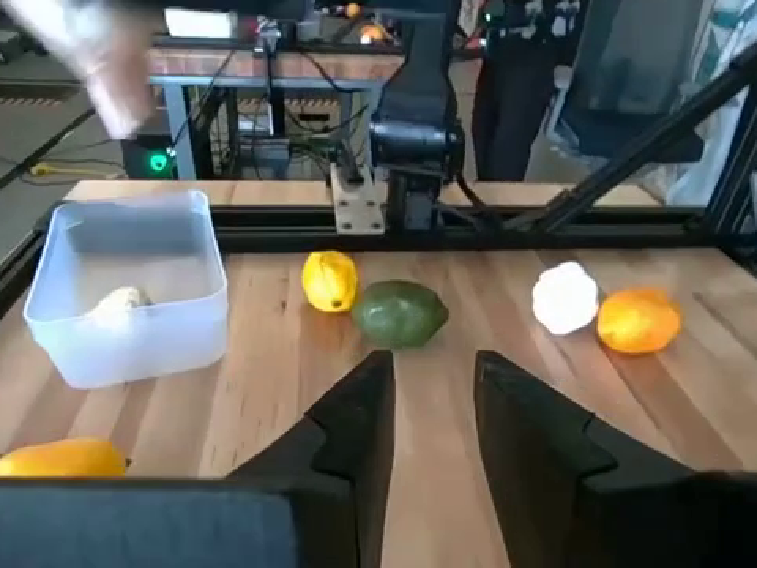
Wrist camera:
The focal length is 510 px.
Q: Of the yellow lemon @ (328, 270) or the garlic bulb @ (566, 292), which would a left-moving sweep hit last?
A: The yellow lemon
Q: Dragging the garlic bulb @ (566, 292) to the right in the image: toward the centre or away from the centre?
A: Away from the centre
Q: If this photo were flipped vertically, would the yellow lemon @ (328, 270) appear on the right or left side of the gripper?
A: Left
